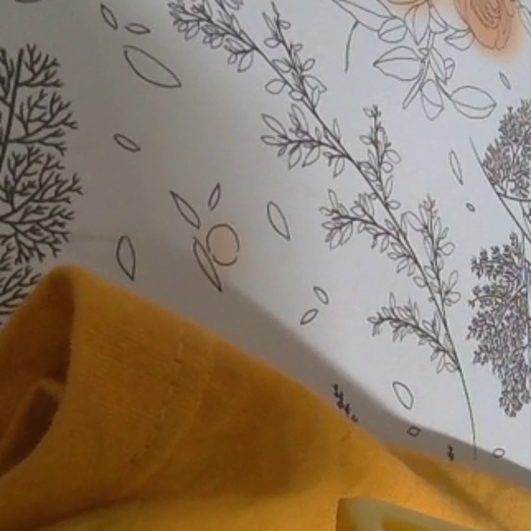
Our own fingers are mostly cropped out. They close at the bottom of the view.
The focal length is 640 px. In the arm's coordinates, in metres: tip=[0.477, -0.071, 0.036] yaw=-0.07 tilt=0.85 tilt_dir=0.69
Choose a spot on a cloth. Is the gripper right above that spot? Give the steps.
Cloth: pixel (103, 399)
Going straight down, the gripper lands at: (203, 515)
Gap right in the picture ≈ -0.020 m
Gap up in the picture ≈ 0.020 m
Picture right, in the arm's axes = (cos(yaw), sin(yaw)) = (cos(-0.07), sin(-0.07)) = (0.998, -0.070)
Picture up, in the arm's axes = (-sin(yaw), cos(yaw)) = (0.070, 0.998)
Move = gap right · picture right + gap up · picture up = -0.020 · (0.998, -0.070) + 0.020 · (0.070, 0.998) = (-0.019, 0.021) m
New position = tip + move = (0.477, -0.071) + (-0.019, 0.021) = (0.458, -0.050) m
Distance to move = √((-0.019)² + 0.021²) = 0.028 m
Lined up (within 0.02 m)? 0.028 ≥ 0.02, so no
